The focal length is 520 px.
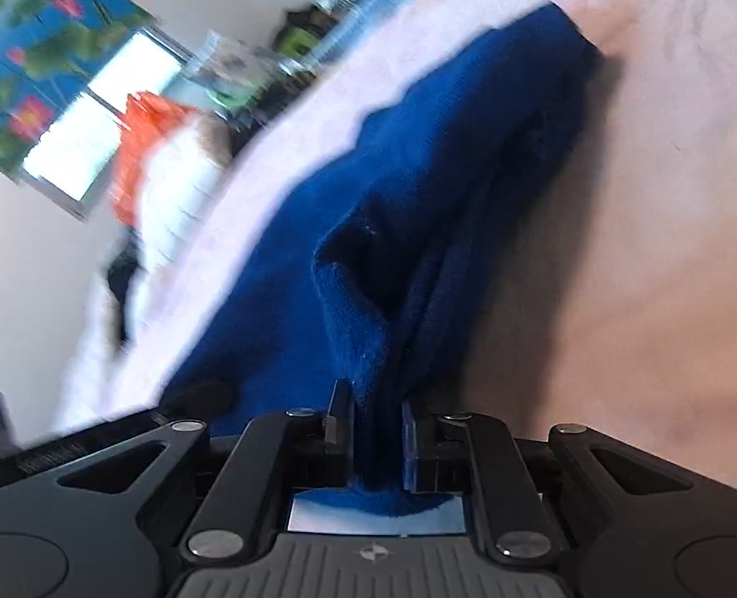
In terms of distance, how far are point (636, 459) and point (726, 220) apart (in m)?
0.088

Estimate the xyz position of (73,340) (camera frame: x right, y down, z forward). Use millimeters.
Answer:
(-1361, 207, 2150)

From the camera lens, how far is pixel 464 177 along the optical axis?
0.596 feet

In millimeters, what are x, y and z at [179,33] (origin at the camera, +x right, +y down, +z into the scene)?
(-1101, -1520, 2613)

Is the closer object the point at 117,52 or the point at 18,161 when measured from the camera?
the point at 18,161

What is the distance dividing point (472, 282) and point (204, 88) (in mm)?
2718

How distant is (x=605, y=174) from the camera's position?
0.575 feet

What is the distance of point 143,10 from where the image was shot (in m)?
2.488

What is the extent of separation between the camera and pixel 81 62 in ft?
7.425

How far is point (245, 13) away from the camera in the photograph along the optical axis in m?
2.849

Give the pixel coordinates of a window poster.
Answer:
(11, 71)

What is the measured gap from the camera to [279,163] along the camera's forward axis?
0.690m

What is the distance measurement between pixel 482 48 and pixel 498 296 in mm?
96

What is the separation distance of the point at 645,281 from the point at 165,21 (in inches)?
124.66

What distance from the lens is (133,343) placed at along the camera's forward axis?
0.943 meters

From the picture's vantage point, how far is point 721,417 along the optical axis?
10.0 cm

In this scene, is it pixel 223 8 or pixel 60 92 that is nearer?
pixel 60 92

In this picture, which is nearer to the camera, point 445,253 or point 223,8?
point 445,253
